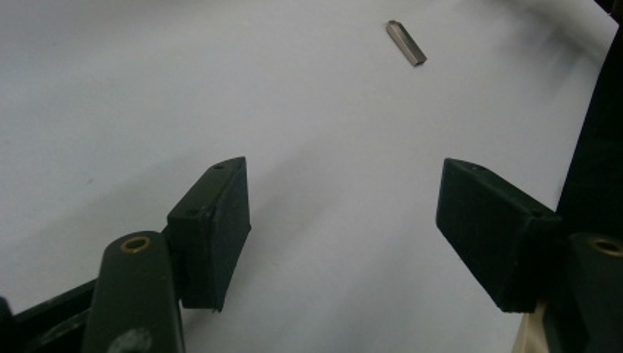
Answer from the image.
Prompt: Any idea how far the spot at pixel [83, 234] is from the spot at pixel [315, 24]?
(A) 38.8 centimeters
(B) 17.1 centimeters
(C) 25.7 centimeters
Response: (B)

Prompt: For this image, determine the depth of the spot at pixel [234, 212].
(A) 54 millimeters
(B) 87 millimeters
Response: (B)

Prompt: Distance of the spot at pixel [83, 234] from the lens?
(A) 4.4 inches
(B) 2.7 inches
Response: (A)

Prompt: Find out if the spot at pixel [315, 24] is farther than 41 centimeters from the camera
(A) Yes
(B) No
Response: (B)

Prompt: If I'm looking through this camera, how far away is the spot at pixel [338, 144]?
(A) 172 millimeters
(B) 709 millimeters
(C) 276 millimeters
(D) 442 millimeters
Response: (A)

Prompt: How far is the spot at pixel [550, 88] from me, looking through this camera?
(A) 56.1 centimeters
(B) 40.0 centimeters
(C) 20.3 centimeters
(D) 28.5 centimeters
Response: (D)

